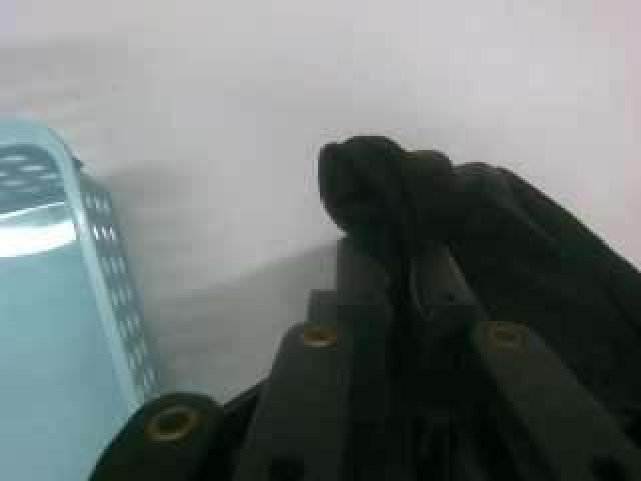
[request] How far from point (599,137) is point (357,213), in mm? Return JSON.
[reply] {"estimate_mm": 300}
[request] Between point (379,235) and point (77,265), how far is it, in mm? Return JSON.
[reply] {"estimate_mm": 201}
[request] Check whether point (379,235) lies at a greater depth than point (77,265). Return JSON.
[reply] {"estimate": false}
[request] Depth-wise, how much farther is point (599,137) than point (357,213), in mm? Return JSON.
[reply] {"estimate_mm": 210}
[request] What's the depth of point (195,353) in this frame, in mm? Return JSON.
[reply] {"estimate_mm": 257}
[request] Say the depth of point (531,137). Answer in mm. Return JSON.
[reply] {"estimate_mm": 303}
